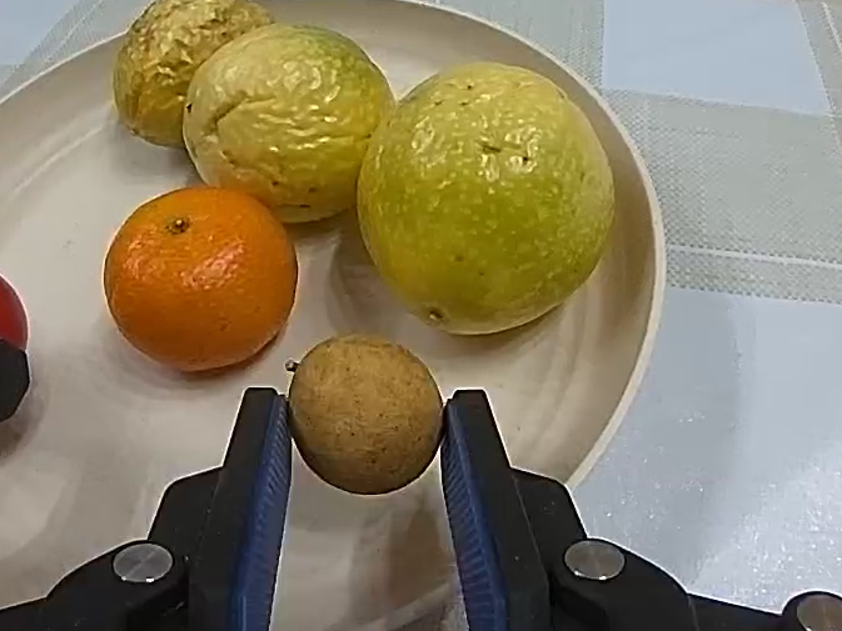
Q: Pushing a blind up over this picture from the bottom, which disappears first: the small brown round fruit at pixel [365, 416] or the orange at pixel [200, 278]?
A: The small brown round fruit.
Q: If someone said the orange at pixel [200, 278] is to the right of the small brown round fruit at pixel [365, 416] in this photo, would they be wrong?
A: Yes.
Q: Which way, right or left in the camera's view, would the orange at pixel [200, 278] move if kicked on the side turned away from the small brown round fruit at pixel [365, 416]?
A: Right.
